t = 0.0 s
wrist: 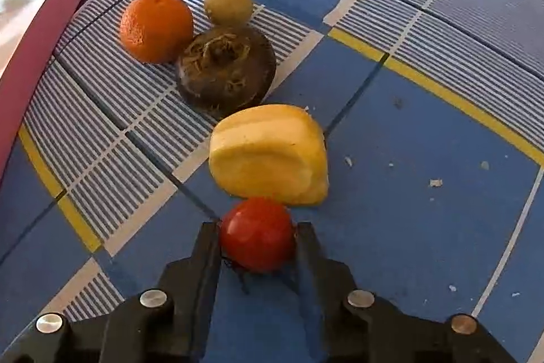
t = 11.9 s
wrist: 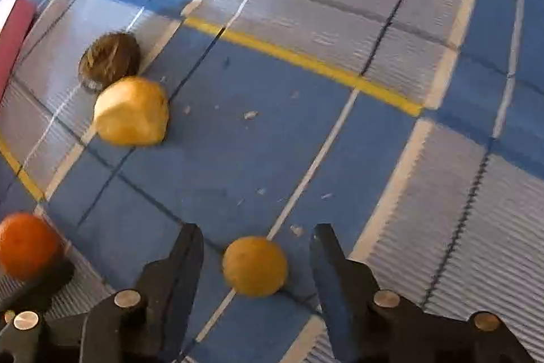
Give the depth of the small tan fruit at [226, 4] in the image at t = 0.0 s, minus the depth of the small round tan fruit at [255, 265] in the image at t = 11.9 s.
0.042 m.
